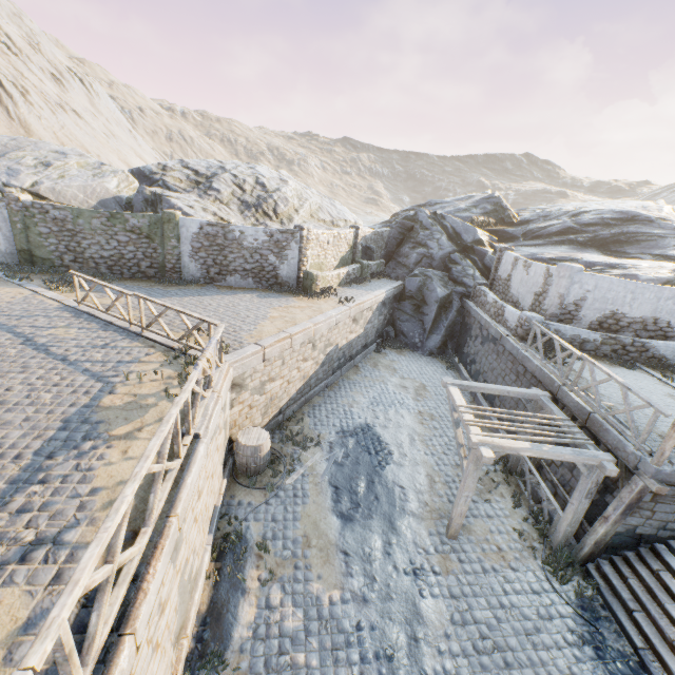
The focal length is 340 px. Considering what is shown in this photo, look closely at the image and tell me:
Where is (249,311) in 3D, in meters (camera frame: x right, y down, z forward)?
(-3.53, -1.04, 13.53)

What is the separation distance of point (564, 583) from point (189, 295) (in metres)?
15.4

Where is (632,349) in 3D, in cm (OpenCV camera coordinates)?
(1131, 47, 1295)

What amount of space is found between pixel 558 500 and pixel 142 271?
18542 millimetres

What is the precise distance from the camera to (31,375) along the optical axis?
7.71 metres

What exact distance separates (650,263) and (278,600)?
25.1 meters

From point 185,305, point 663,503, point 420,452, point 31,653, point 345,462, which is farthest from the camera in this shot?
point 185,305

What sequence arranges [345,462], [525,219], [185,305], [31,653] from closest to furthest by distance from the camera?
[31,653] → [345,462] → [185,305] → [525,219]

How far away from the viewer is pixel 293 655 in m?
6.17

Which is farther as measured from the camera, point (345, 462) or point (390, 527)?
point (345, 462)

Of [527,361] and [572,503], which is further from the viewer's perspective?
[527,361]

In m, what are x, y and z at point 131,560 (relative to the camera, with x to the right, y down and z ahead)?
(-2.47, 2.67, 4.04)

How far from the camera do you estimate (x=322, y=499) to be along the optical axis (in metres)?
9.47

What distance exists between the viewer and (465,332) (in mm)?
18984

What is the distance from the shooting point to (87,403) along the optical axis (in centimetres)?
702

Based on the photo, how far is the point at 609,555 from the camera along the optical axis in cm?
823

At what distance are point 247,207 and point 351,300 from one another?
1080cm

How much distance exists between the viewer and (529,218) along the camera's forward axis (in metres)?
28.3

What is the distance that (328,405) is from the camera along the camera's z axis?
13.9 meters

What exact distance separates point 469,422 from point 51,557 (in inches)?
315

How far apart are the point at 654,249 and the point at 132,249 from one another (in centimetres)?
3055

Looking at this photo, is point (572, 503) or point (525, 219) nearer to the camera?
point (572, 503)

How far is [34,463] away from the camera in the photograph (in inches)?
215
